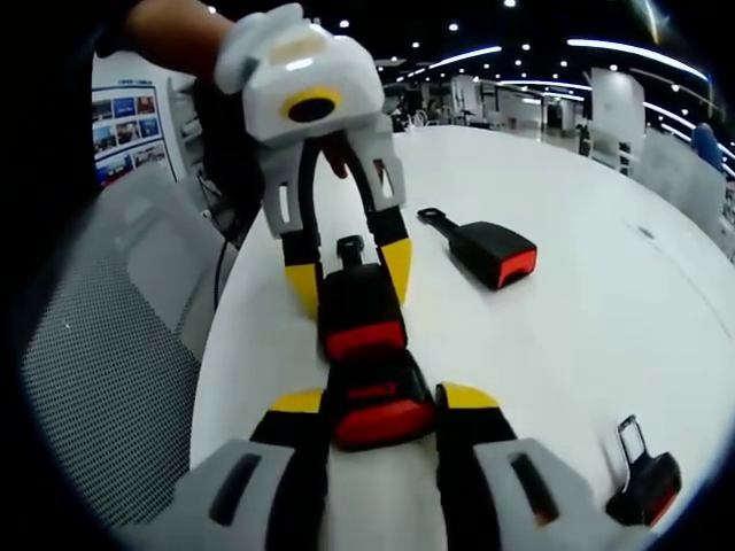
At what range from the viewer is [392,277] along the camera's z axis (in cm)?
16.6

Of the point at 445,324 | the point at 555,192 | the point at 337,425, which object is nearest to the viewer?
the point at 337,425

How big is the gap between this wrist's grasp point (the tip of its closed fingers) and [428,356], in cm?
3.7

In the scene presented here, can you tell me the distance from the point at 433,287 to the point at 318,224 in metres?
0.19

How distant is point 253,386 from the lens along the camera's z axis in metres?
0.14

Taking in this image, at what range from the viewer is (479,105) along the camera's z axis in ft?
13.82

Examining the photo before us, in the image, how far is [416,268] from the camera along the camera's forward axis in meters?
0.21

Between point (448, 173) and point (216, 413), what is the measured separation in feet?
1.62

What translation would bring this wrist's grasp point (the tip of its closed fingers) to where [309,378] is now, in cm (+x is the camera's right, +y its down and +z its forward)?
(-4.6, 0.0, 1.6)

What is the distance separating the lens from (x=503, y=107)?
4.06 m

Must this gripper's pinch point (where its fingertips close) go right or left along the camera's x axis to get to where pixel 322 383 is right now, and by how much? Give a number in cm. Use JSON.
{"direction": "left", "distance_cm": 3.7}

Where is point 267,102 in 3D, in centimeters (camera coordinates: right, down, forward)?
(-5.0, -8.2, 8.1)

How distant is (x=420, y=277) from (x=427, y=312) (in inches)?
1.59

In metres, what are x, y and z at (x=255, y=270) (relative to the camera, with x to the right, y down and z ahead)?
(-0.136, -0.012, 0.252)

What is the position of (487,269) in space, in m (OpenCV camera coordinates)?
(0.085, -0.009, 0.171)

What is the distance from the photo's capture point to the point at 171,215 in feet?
0.68

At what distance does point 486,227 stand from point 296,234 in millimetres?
158

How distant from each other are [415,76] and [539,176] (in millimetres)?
5956

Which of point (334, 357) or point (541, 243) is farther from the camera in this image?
point (541, 243)

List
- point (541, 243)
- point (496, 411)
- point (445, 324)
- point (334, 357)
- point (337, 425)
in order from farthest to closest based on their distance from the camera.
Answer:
point (541, 243), point (445, 324), point (334, 357), point (337, 425), point (496, 411)

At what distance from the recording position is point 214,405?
12.6 cm

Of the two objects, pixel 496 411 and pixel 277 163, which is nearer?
pixel 496 411

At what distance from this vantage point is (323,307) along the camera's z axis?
15.1 centimetres

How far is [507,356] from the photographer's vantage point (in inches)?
5.12

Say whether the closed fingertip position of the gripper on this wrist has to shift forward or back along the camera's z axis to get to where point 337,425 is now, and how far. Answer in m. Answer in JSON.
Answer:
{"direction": "back", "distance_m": 0.031}

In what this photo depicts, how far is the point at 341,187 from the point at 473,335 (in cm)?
37.5

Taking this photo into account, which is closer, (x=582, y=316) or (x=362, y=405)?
(x=362, y=405)
